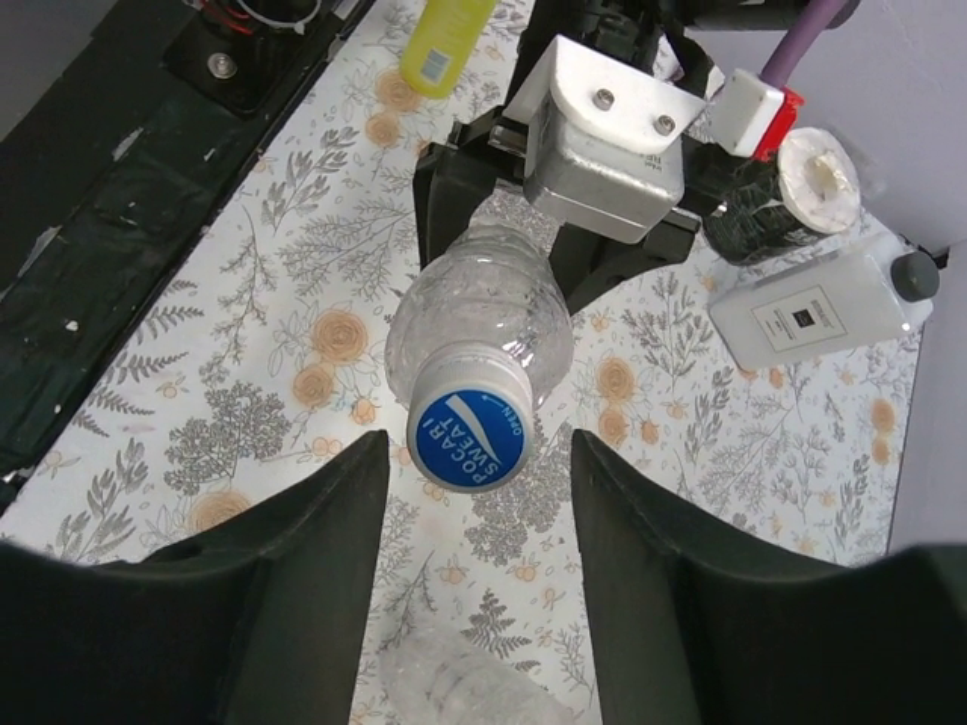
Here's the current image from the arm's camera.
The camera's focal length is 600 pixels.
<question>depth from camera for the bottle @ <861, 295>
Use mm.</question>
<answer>445 millimeters</answer>
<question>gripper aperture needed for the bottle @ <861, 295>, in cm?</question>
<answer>7.5 centimeters</answer>
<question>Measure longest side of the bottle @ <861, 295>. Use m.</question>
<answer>0.177 meters</answer>
